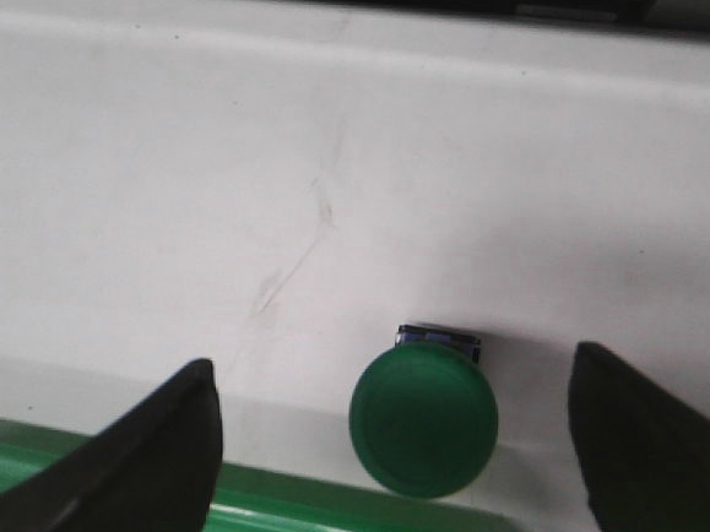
What's the green button's width? 3.8 cm
The green button is how far from the camera? 15.5 cm
